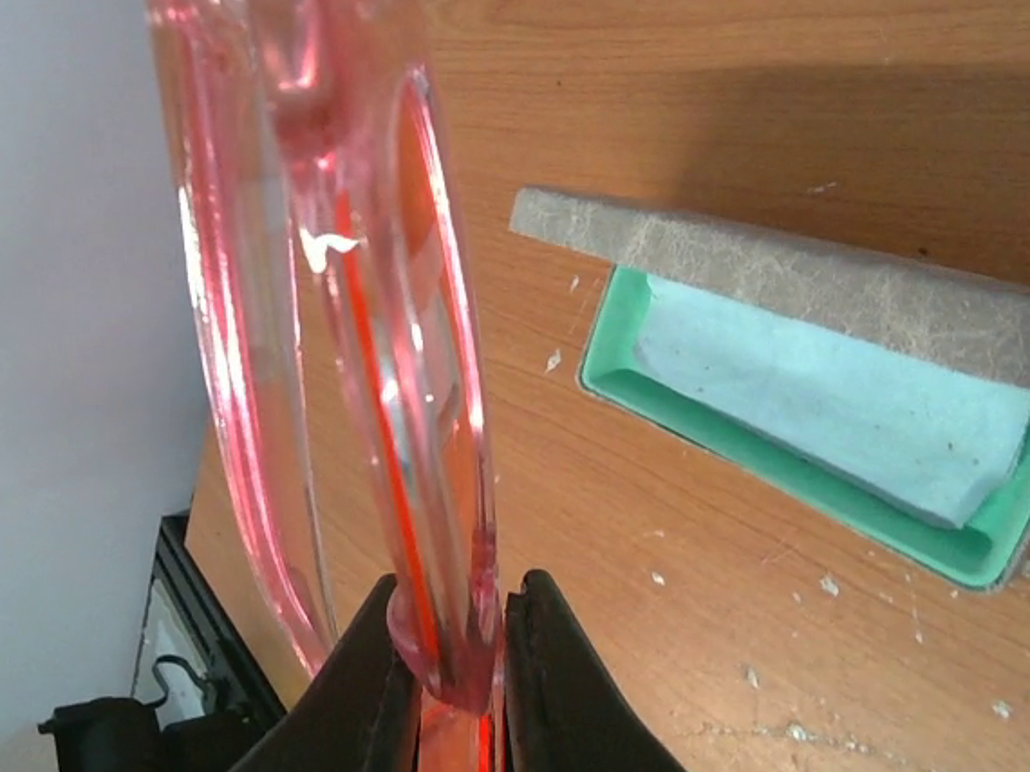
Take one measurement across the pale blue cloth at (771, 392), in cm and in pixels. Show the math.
True size ≈ 13.3 cm
Endpoints: (634, 351), (1013, 466)
Size in the image = √((1013 − 634)² + (466 − 351)²) = 396 px
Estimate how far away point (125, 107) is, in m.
0.641
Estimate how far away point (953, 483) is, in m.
0.205
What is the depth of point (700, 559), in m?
0.271
